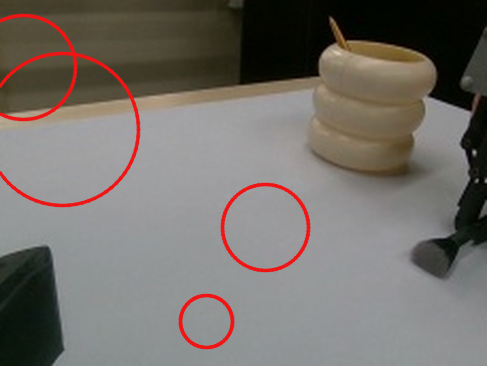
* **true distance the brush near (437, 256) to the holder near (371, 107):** 15.4 centimeters
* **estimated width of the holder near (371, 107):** 9.5 centimeters
